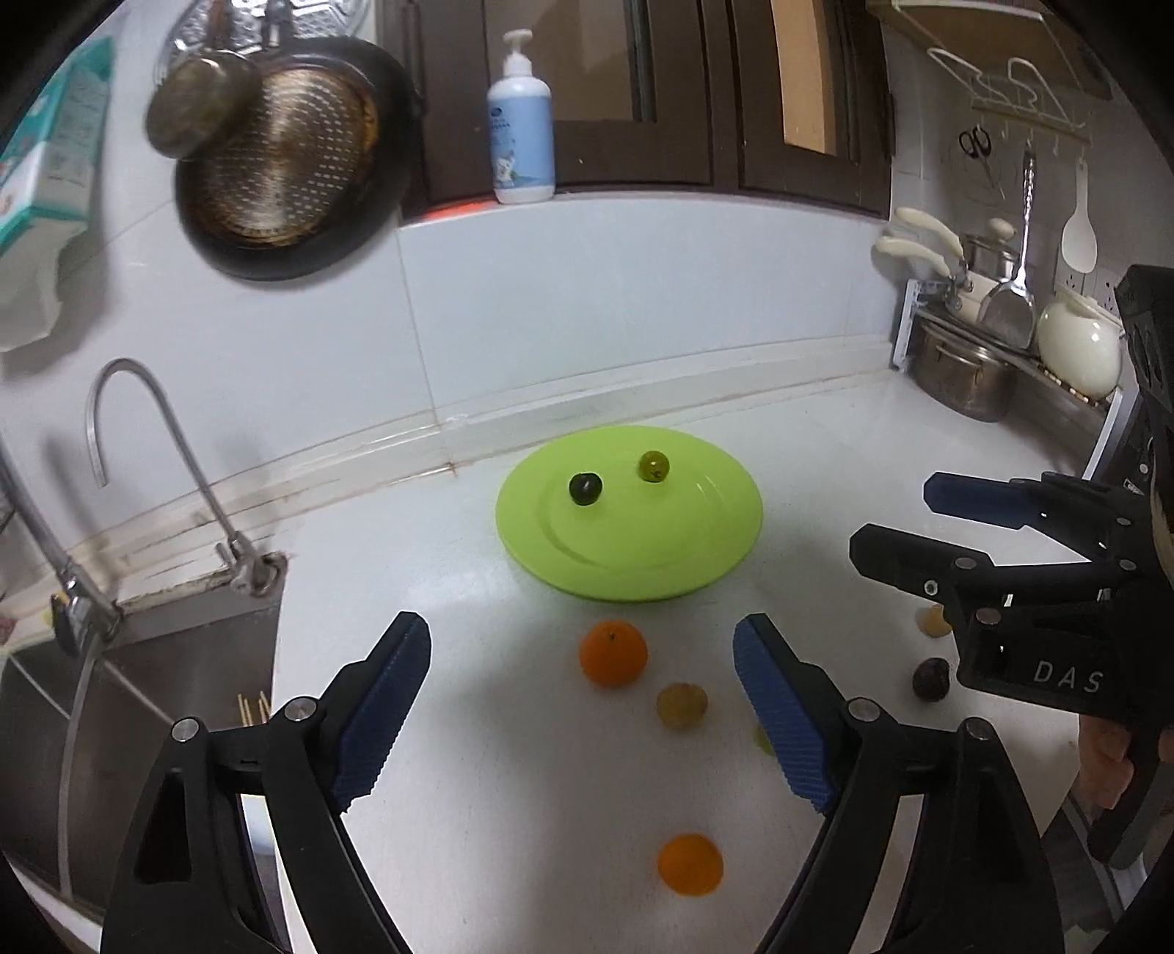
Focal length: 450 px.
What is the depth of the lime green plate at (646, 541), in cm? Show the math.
Physical size: about 21.6 cm
Edges: (496, 514), (761, 514)
Apparent size = 761 - 496 = 265 px
Distance from the camera = focal length * physical size / apparent size = 450 * 21.6 / 265 = 36.7 cm
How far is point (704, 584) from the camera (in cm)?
29.3
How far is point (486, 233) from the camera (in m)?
0.35
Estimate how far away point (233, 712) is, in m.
0.24
